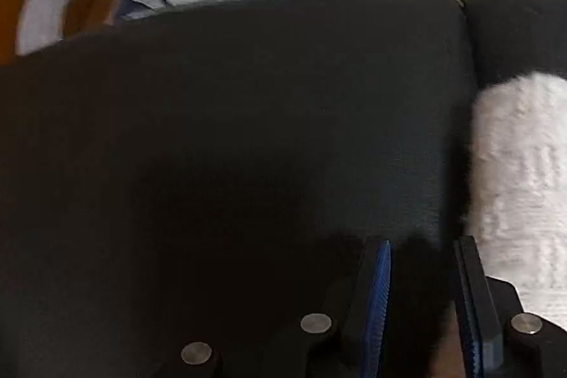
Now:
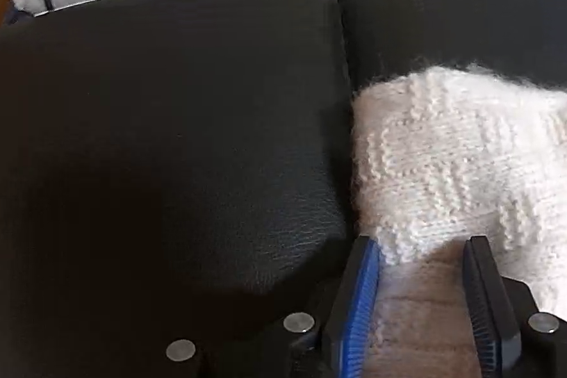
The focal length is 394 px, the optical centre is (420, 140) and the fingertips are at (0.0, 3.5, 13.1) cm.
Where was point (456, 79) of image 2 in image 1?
[559, 83]
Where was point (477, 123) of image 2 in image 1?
out of view
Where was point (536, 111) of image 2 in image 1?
out of view
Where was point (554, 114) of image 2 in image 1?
out of view
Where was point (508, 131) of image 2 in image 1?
out of view
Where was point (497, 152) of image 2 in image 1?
out of view
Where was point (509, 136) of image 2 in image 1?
out of view
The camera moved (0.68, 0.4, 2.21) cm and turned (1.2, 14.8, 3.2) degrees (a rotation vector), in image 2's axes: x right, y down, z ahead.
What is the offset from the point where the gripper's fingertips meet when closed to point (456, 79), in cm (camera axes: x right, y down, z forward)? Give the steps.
Same point in image 1: (559, 83)
Lens distortion: too large to triangulate
Depth ~ 15.1 cm
Right of the camera = (x - centre x) * depth / focal length = (456 - 420) * 15.1 / 394 = 1.4 cm
Down from the camera = (y - centre y) * depth / focal length = (79 - 140) * 15.1 / 394 = -2.3 cm
Offset = (right, down, depth) - fingertips = (1.4, -2.3, 15.1) - (0.0, 3.5, 13.1) = (1.4, -5.8, 2.0) cm
Between the fingers? no
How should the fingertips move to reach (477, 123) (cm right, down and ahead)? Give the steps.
Same point in image 1: out of view, so can't triangulate
Depth ~ 14.0 cm
Right of the camera = (x - centre x) * depth / focal length = (477 - 420) * 14.0 / 394 = 2.0 cm
Down from the camera = (y - centre y) * depth / focal length = (123 - 140) * 14.0 / 394 = -0.6 cm
Offset = (right, down, depth) - fingertips = (2.0, -0.6, 14.0) - (0.0, 3.5, 13.1) = (2.0, -4.1, 0.9) cm
Between the fingers? no
